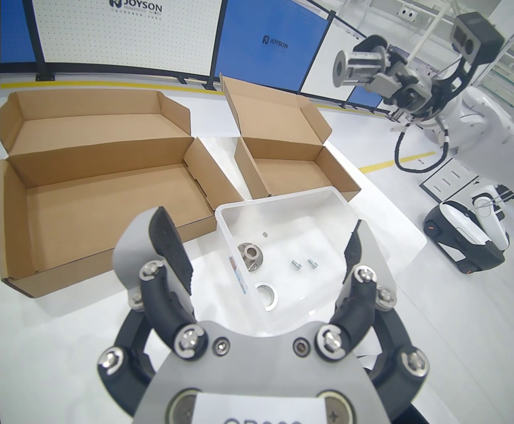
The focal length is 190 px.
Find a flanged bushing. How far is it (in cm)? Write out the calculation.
Position in the image: (251, 255)
Edges: (246, 243), (258, 268)
Size in pixels = √((258 − 246)² + (268 − 243)²) = 28 px
Actual size ≈ 5.4 cm
Distance = focal length × actual size ÷ size in pixels = 190 × 5.4 ÷ 28 = 36.6 cm
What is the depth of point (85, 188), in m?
0.350
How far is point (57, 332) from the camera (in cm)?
23.2
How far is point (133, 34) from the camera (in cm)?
140.6
